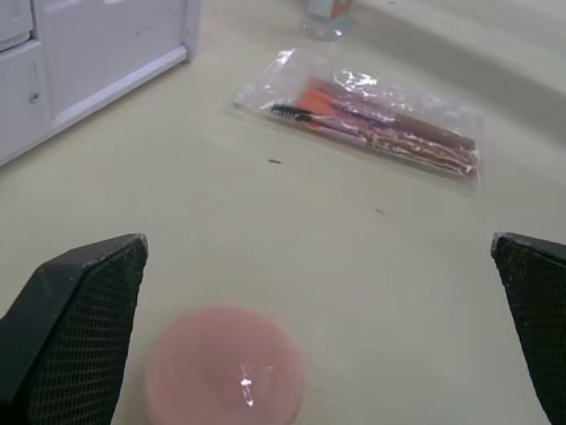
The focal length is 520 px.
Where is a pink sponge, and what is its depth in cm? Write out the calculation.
Position in the image: (223, 372)
Edge pixels: (147, 386), (302, 386)
Size in pixels = 302 - 147 = 155 px
Physical size: about 5.2 cm
Depth = focal length * physical size / size in pixels = 520 * 5.2 / 155 = 17.4 cm
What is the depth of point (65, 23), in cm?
23.8
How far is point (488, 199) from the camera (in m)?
0.289
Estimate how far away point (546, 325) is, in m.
0.082
